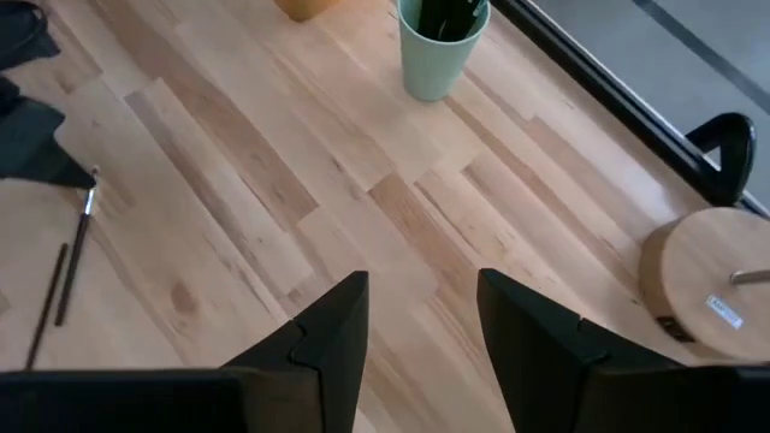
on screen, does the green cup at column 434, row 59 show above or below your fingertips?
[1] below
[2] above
2
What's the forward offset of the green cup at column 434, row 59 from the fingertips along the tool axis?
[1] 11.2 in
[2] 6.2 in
1
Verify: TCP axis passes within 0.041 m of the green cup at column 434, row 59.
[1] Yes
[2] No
2
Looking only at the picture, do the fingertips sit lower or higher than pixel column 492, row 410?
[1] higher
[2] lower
1
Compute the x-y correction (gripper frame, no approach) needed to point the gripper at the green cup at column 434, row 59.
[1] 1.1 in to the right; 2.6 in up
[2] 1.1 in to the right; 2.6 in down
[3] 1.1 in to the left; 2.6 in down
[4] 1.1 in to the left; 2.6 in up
1
